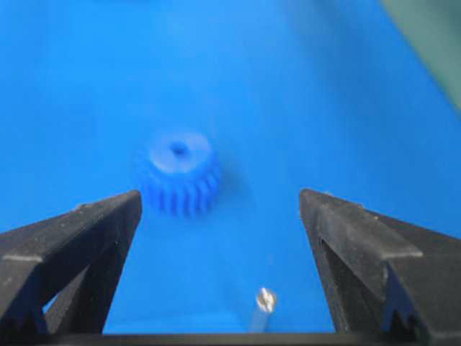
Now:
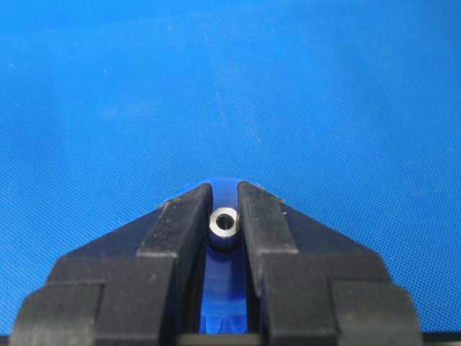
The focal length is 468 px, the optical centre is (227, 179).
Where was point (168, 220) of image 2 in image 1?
on the gripper
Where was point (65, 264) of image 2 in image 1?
on the gripper
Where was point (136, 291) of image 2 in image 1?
on the gripper
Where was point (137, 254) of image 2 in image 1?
on the gripper
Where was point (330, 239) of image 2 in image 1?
on the gripper
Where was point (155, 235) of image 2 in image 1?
on the gripper
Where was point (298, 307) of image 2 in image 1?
on the gripper
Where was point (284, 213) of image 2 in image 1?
on the gripper
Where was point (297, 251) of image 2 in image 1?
on the gripper
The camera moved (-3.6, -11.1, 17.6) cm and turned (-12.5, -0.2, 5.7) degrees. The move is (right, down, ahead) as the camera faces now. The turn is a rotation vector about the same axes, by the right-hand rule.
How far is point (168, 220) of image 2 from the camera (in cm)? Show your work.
Same point in image 1: it moves with the camera, so can't triangulate
Depth by eye ≈ 11.9 cm
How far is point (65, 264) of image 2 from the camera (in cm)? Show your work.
Same point in image 1: it moves with the camera, so can't triangulate
Depth by eye ≈ 9.4 cm
